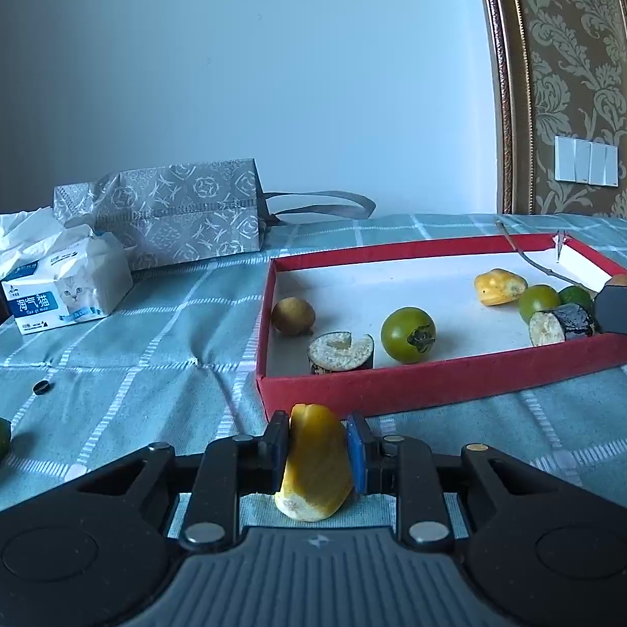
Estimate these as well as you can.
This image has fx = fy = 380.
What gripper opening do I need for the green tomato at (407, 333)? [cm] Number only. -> 3.4
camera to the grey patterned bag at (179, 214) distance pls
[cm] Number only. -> 44.1
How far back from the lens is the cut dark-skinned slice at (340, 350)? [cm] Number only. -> 19.9
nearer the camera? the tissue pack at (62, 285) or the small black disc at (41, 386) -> small black disc
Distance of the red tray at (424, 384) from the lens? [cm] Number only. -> 19.1
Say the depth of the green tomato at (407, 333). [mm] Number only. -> 219
